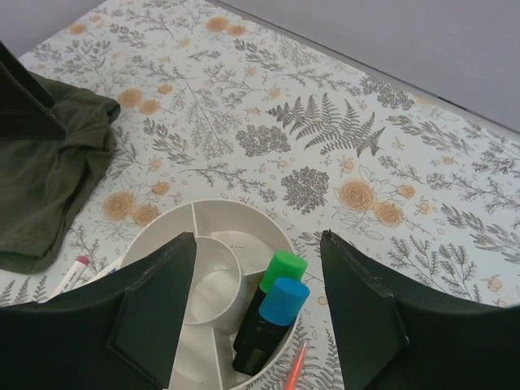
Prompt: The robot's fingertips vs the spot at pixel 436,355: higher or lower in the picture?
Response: Higher.

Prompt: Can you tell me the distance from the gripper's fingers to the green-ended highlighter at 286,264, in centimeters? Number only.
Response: 8.4

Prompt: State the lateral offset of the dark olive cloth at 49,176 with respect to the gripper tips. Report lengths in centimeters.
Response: left 24.9

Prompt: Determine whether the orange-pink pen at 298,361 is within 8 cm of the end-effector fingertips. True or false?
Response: False.

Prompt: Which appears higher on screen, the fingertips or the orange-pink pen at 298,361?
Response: The fingertips.

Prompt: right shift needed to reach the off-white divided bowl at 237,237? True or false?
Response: False.

